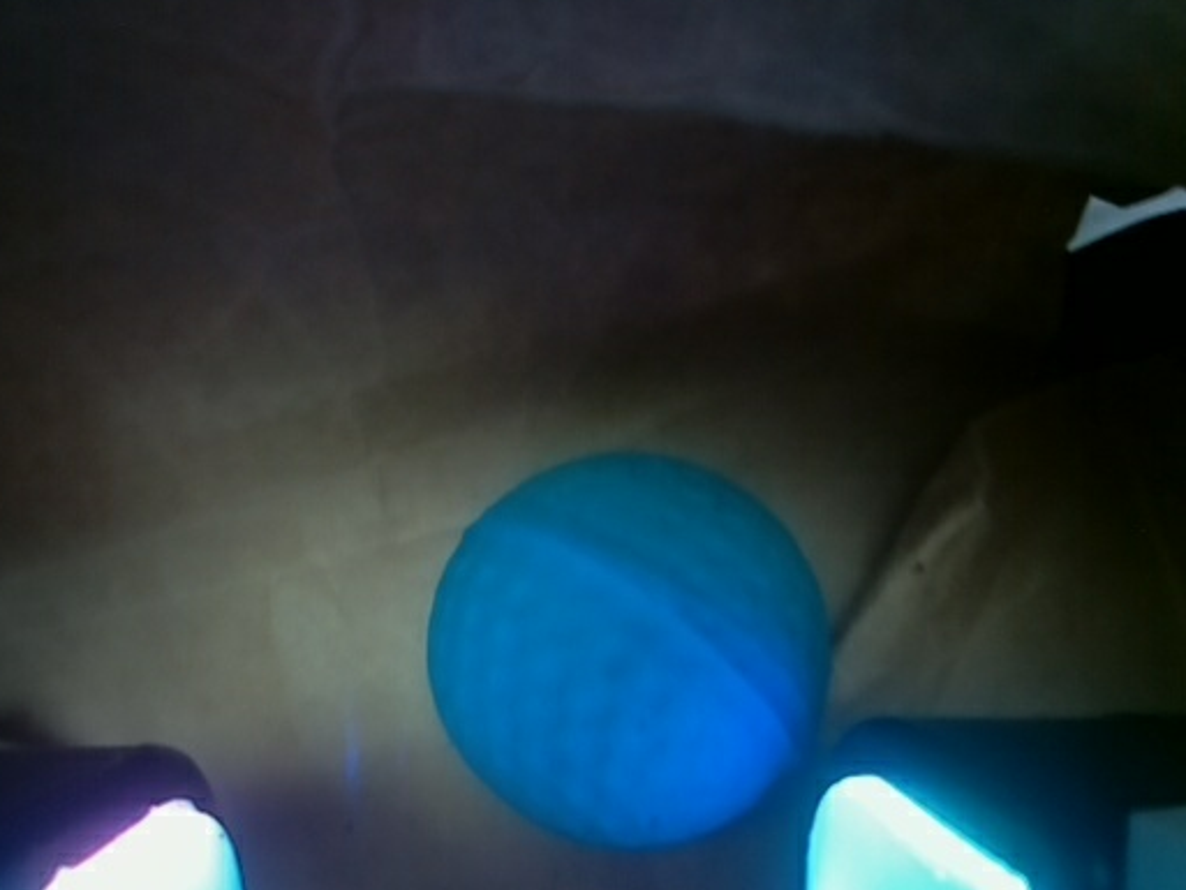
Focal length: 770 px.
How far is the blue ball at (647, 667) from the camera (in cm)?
7.0
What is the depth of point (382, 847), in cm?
9.9
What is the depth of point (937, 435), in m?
0.094
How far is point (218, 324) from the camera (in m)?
0.089
